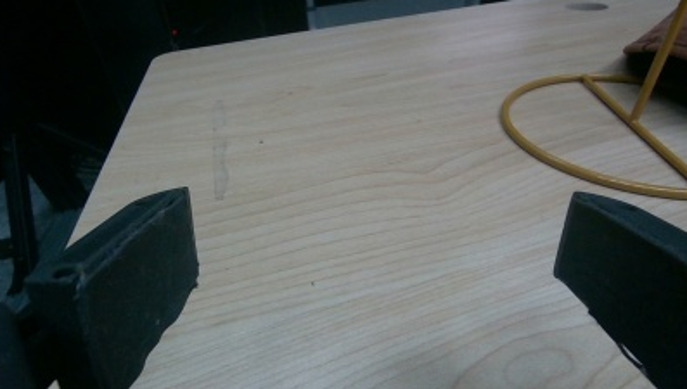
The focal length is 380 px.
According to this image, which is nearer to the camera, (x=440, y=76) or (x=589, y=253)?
(x=589, y=253)

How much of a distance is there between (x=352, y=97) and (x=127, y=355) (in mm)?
286

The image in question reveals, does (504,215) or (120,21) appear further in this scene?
(120,21)

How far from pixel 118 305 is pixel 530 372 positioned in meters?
0.126

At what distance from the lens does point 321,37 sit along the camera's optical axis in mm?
480

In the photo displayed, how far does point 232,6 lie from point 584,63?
1588 mm

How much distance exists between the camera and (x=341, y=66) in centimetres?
38.6

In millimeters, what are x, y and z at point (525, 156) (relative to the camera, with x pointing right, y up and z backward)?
(111, 23, -228)

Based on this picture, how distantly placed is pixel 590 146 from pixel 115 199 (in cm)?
29.4

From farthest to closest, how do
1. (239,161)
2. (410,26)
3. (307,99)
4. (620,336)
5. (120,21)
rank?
1. (120,21)
2. (410,26)
3. (307,99)
4. (239,161)
5. (620,336)

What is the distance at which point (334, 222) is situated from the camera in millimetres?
195

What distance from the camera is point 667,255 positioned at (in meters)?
0.066

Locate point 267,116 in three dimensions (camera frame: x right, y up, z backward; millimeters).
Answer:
(-62, 63, -305)

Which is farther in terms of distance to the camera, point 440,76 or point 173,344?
point 440,76

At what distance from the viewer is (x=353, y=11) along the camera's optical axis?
1661 millimetres

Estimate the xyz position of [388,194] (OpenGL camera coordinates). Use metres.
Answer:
(0.025, 0.000, -0.210)

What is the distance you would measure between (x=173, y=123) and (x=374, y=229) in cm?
21.1

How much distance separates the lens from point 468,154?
0.235 m

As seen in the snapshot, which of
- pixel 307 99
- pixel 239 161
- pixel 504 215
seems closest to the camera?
pixel 504 215

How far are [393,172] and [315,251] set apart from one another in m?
0.076

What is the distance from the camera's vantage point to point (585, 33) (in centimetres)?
40.3

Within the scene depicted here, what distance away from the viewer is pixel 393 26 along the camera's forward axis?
48.9 centimetres

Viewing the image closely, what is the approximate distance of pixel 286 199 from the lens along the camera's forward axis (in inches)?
8.42
